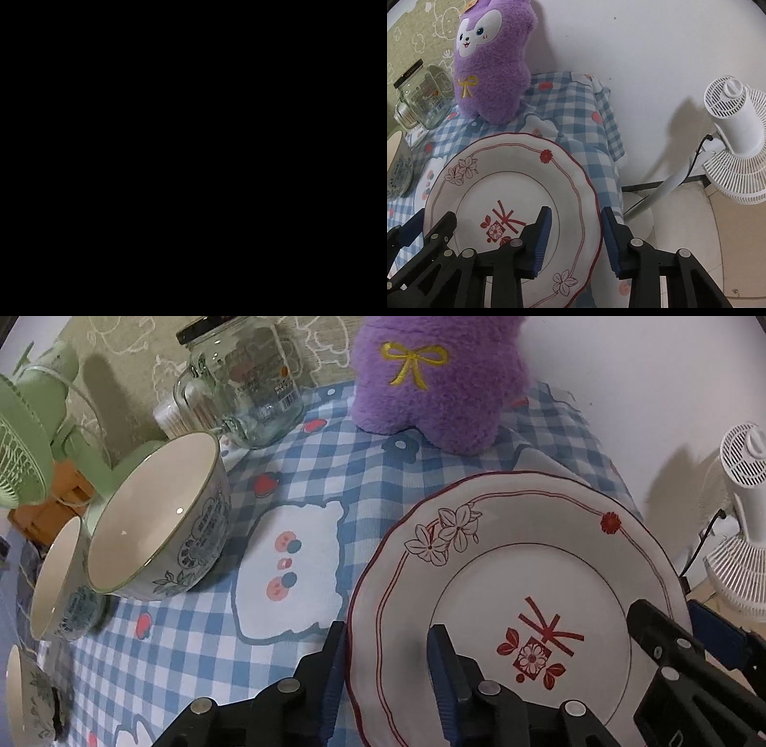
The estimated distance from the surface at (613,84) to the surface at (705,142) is 9.1 inches.
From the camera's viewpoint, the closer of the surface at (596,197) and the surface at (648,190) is the surface at (596,197).
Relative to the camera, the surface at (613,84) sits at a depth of 12.8 inches.
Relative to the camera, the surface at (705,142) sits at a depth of 10.2 inches.
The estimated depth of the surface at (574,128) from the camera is 7.7 inches.
